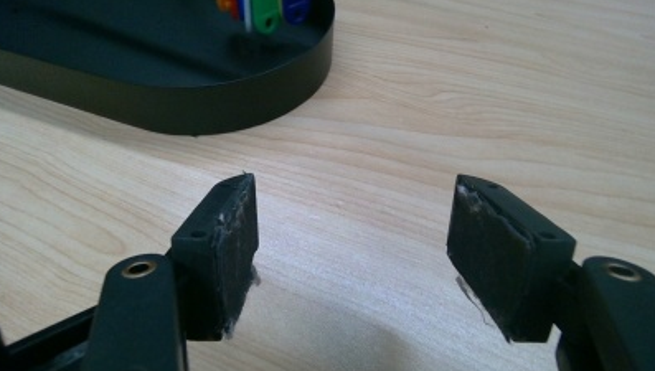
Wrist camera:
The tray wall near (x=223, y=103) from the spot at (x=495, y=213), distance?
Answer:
0.133 m
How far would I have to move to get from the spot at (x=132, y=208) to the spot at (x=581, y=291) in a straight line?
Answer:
0.159 m
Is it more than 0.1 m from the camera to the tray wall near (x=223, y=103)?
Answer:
yep
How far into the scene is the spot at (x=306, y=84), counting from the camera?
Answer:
0.195 m
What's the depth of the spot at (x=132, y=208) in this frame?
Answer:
0.154 m
